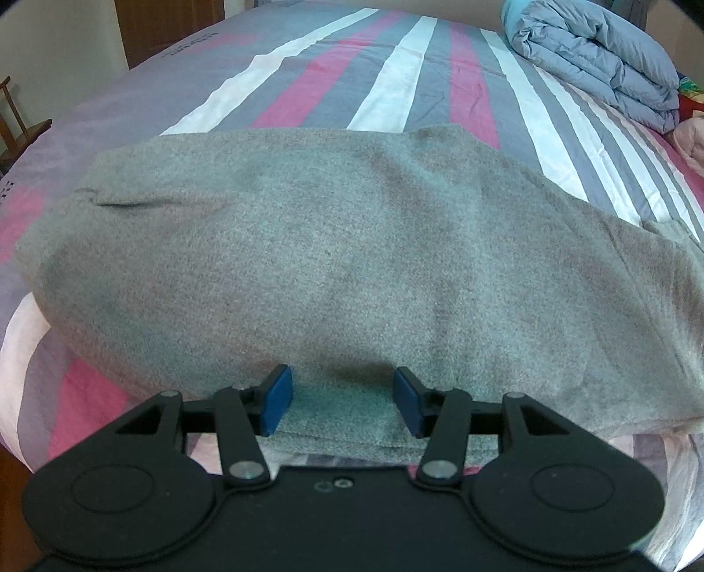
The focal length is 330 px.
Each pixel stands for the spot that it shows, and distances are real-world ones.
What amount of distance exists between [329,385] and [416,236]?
109 mm

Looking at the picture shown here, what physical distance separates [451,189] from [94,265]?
257 mm

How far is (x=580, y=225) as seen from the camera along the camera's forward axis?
22.7 cm

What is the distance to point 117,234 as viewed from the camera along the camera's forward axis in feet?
0.577

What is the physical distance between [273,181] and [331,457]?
0.178 m

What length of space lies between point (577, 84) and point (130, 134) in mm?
917

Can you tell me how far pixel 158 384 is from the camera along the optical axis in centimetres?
14.3

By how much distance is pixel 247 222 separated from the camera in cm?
19.1

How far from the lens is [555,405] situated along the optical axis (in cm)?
14.8

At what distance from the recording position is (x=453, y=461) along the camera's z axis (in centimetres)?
6.2

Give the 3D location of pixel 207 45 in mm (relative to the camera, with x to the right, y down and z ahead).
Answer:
(-287, -527, 472)

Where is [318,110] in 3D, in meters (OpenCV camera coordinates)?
(-0.029, -0.199, 0.298)

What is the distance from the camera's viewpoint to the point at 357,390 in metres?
0.151

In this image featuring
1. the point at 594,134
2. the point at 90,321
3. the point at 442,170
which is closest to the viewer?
the point at 90,321

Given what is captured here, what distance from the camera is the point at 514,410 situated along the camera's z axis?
0.083 meters

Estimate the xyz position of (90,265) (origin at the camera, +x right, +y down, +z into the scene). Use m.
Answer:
(-0.166, -0.022, 0.161)

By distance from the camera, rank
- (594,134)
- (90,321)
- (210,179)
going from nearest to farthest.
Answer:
(90,321), (210,179), (594,134)

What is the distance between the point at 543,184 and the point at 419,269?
174 millimetres

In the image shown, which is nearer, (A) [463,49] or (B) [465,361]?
(B) [465,361]

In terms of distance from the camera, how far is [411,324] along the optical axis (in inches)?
6.70

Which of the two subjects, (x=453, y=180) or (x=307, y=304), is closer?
(x=307, y=304)

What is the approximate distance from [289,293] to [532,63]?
2.745 feet

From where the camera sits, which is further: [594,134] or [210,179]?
[594,134]
